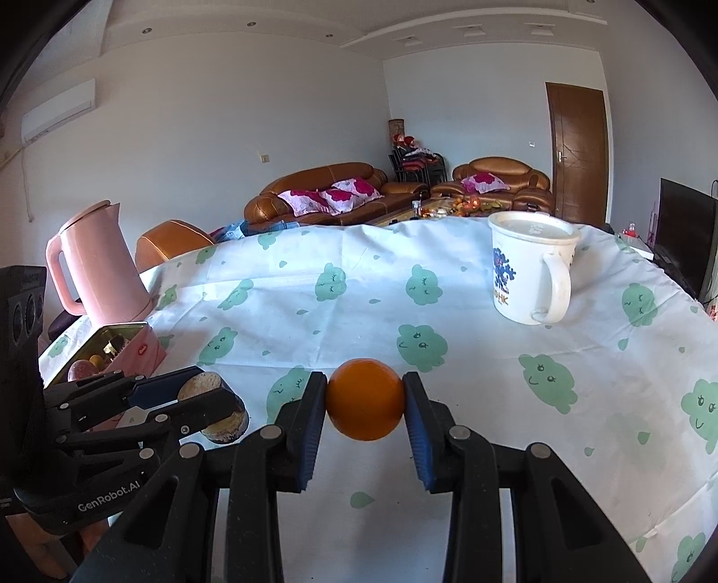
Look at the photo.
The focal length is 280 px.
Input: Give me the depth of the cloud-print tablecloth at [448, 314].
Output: ~27.8cm
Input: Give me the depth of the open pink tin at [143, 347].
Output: ~23.9cm
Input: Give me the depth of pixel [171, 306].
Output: ~39.4cm
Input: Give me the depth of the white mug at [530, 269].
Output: ~21.1cm
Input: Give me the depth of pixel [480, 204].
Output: ~180.6cm
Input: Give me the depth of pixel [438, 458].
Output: ~6.9cm
